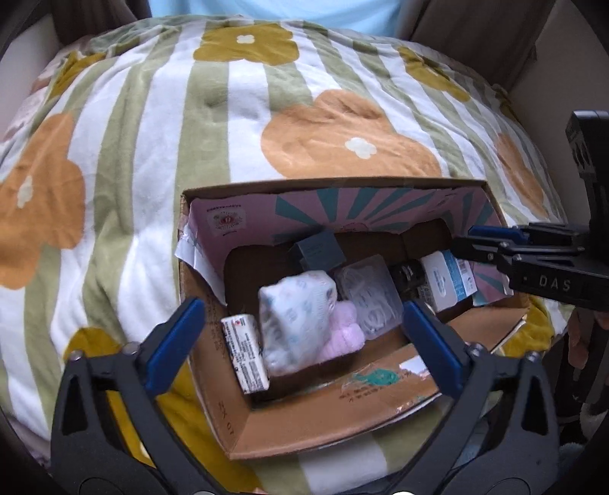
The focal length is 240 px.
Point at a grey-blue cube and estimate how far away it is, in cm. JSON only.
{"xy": [316, 248], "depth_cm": 21.3}
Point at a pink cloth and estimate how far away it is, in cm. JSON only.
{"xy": [343, 335], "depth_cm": 19.1}
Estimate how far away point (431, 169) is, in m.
0.290
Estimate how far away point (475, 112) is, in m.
0.385
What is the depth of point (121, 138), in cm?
27.4
